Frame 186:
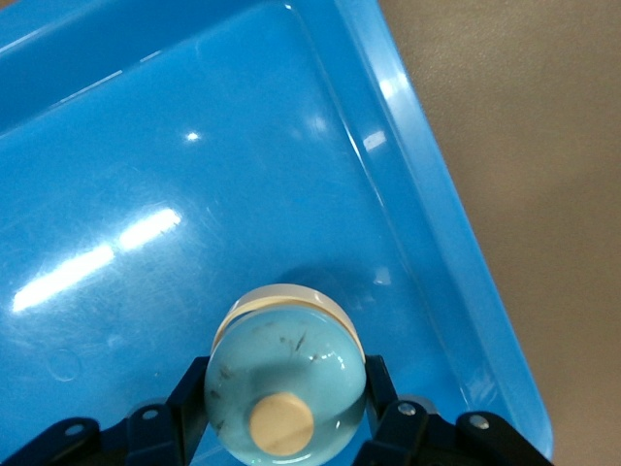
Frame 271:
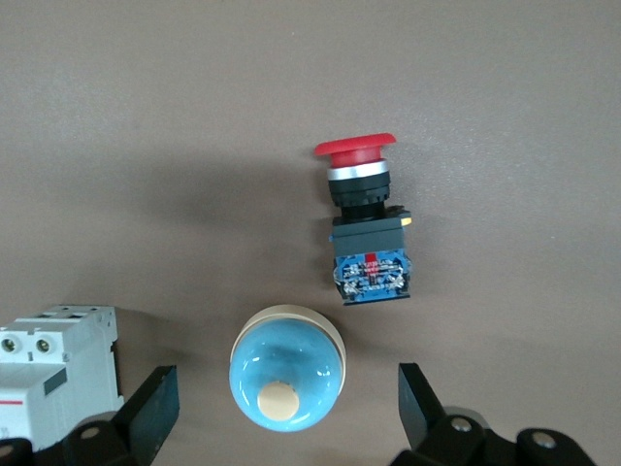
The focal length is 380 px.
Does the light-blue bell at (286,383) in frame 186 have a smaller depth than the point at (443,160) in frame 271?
yes
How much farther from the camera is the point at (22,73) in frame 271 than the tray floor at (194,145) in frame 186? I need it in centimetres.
3.4 cm
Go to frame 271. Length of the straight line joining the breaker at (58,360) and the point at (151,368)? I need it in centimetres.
5.5 cm
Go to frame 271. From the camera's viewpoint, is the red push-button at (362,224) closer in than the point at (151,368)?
yes
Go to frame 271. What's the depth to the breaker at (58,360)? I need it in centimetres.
17.7 cm
